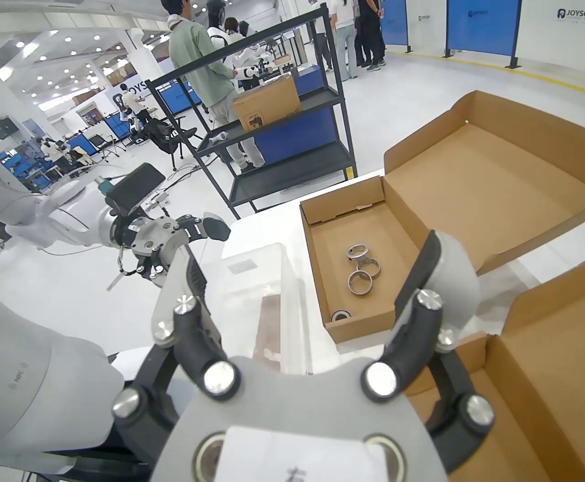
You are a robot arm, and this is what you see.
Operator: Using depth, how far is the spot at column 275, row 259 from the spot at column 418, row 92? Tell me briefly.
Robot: About 338 centimeters.
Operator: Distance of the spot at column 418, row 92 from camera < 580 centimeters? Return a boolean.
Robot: true
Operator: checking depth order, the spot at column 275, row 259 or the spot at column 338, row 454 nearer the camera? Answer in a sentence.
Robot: The spot at column 338, row 454 is closer to the camera.
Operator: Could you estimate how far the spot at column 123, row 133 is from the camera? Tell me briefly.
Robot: 483 centimeters from the camera.
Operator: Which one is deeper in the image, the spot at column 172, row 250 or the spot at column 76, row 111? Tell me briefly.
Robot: The spot at column 76, row 111.
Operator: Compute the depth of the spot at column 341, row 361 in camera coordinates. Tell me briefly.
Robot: Looks like 34 centimeters.
